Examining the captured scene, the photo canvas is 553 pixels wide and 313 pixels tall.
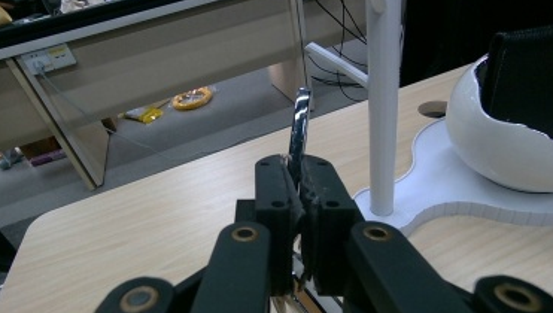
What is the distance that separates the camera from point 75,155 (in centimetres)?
152.2

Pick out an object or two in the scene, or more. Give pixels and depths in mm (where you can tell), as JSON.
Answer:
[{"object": "thin shiny metal band", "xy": [300, 125]}, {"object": "white bowl", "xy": [509, 148], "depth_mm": 249}]

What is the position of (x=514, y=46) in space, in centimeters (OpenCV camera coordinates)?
(17.6, -8.1, 24.5)

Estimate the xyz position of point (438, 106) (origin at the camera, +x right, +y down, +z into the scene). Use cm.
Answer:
(22.7, -7.0, 46.0)

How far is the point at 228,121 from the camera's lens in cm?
202.7

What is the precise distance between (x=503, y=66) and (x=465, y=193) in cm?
11.3

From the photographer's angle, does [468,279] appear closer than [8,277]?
Yes

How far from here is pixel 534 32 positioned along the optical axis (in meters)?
0.243

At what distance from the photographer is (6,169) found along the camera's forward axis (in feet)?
6.550

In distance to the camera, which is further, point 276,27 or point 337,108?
point 337,108

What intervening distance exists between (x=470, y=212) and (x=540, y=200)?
0.176ft

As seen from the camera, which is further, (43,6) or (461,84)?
(43,6)

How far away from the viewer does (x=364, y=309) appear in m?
0.074

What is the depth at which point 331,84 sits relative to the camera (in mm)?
2133

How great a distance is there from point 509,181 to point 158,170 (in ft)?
5.366

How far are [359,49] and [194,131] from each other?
1.252 meters

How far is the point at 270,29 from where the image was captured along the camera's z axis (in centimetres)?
160.9

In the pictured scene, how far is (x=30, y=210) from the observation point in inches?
62.28
